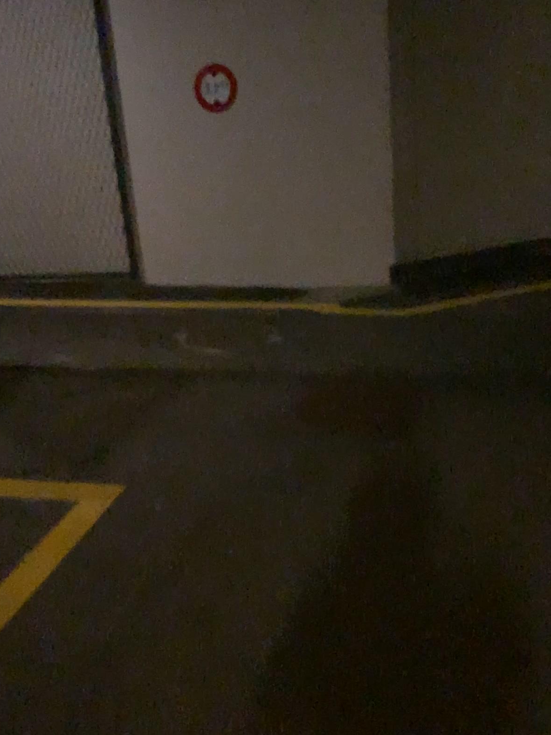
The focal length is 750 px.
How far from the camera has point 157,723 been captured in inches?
78.6

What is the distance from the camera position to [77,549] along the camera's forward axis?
286 cm

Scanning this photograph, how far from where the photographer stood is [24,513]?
315cm

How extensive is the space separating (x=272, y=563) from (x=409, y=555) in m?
0.48

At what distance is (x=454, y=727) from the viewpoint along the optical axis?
1.92 metres

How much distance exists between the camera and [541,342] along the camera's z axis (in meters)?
4.91

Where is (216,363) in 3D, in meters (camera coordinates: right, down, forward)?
(-0.39, -0.03, 4.96)

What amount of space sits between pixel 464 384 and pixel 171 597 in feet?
7.80

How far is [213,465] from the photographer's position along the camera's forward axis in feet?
11.4

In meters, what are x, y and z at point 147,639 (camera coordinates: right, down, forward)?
(-0.40, 0.84, 2.33)

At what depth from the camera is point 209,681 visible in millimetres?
2134

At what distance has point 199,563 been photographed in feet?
8.92

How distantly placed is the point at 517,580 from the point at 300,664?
80 cm

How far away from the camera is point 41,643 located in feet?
7.71

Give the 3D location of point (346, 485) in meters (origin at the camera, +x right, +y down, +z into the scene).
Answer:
(0.30, 0.50, 3.21)

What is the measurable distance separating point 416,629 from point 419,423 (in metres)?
1.64

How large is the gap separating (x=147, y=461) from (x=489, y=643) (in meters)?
1.86
